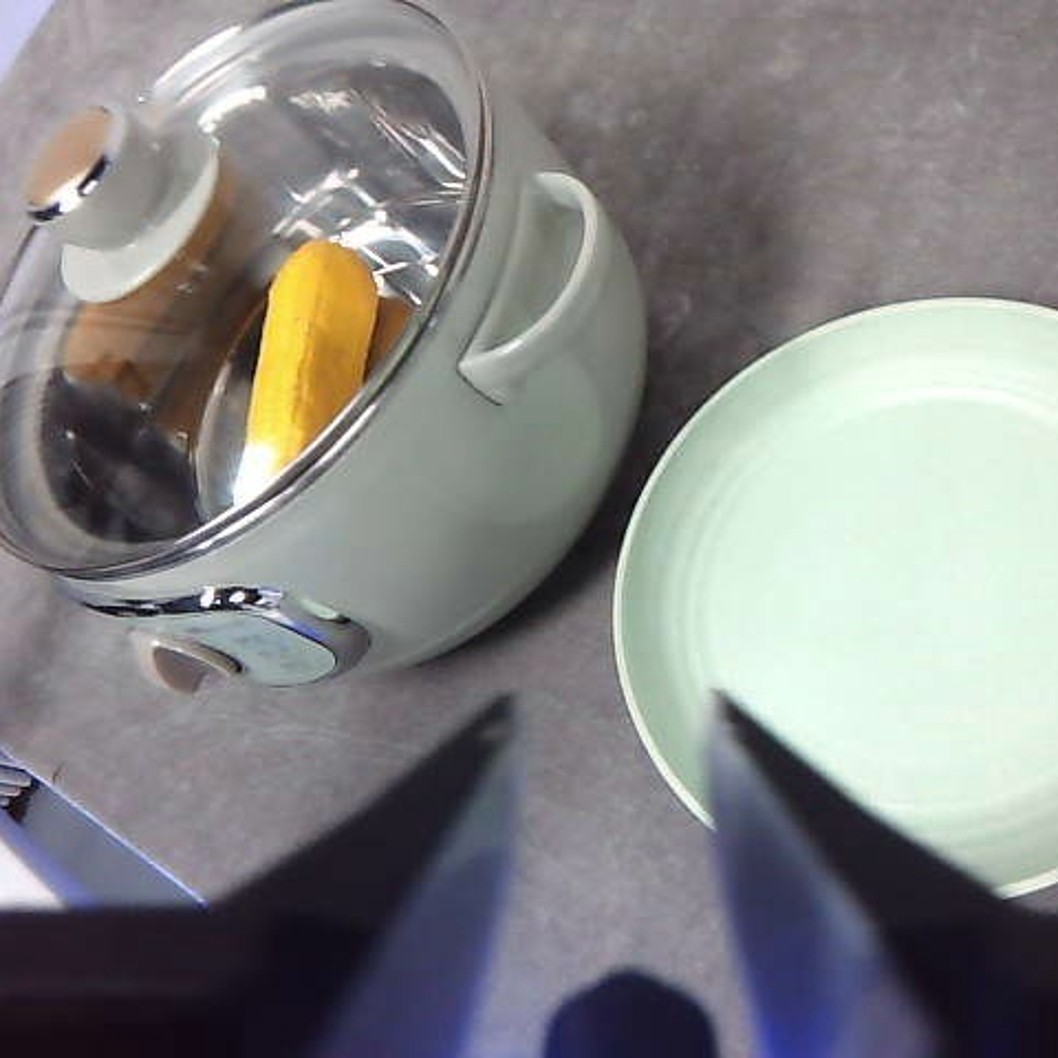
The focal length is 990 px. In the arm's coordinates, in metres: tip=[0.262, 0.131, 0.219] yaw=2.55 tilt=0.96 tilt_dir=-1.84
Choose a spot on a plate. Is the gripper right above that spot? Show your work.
Plate: pixel (957, 538)
Where the gripper would land: (892, 929)
Offset right in the picture ≈ 0.039 m
Offset up in the picture ≈ 0.119 m
Picture right, in the arm's axes = (cos(yaw), sin(yaw)) = (cos(2.55), sin(2.55)) = (-0.830, 0.558)
Picture up, in the arm's axes = (-sin(yaw), cos(yaw)) = (-0.558, -0.830)
Move = offset right · picture right + offset up · picture up = 0.039 · (-0.830, 0.558) + 0.119 · (-0.558, -0.830) = (-0.099, -0.077) m
Target = tip + move = (0.262, 0.131) + (-0.099, -0.077) = (0.163, 0.054) m
Distance to move = √((-0.099)² + (-0.077)²) = 0.125 m
Lined up (within 0.02 m)? 0.125 ≥ 0.02, so no
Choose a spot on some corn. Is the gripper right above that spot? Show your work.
Corn: pixel (320, 318)
Where the gripper would land: (892, 929)
Offset right in the picture ≈ -0.186 m
Offset up in the picture ≈ 0.232 m
Picture right, in the arm's axes = (cos(yaw), sin(yaw)) = (cos(2.55), sin(2.55)) = (-0.830, 0.558)
Picture up, in the arm's axes = (-sin(yaw), cos(yaw)) = (-0.558, -0.830)
Move = offset right · picture right + offset up · picture up = -0.186 · (-0.830, 0.558) + 0.232 · (-0.558, -0.830) = (0.025, -0.296) m
Target = tip + move = (0.262, 0.131) + (0.025, -0.296) = (0.287, -0.165) m
Distance to move = √(0.025² + (-0.296)²) = 0.297 m
Lined up (within 0.02 m)? 0.297 ≥ 0.02, so no
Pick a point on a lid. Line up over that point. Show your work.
Lid: pixel (316, 122)
Where the gripper would land: (892, 929)
Offset right in the picture ≈ -0.180 m
Offset up in the picture ≈ 0.313 m
Picture right, in the arm's axes = (cos(yaw), sin(yaw)) = (cos(2.55), sin(2.55)) = (-0.830, 0.558)
Picture up, in the arm's axes = (-sin(yaw), cos(yaw)) = (-0.558, -0.830)
Move = offset right · picture right + offset up · picture up = -0.180 · (-0.830, 0.558) + 0.313 · (-0.558, -0.830) = (-0.025, -0.360) m
Target = tip + move = (0.262, 0.131) + (-0.025, -0.360) = (0.237, -0.229) m
Distance to move = √((-0.025)² + (-0.360)²) = 0.361 m
Lined up already (within 0.02 m)? 0.361 ≥ 0.02, so no
